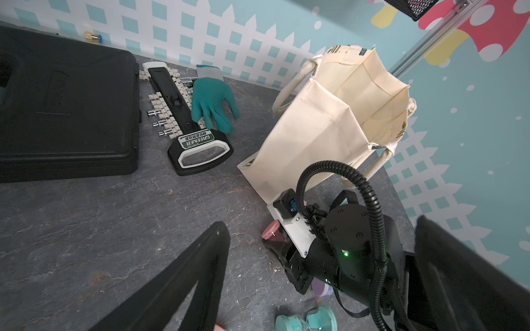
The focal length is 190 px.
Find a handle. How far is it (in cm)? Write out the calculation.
Pixel: (194, 143)
Edges: (169, 160), (229, 142)
Span in the image = sqrt((229 - 169)^2 + (160 - 142)^2) = 63 px
Actual span: about 12.3 cm
Distance = focal length * actual span / span in the image = 190 * 12.3 / 63 = 37.1 cm
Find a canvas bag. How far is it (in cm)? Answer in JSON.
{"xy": [345, 117], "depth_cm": 23.2}
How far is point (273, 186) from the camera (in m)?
0.358
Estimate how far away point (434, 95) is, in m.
0.637
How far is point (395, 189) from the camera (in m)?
0.715
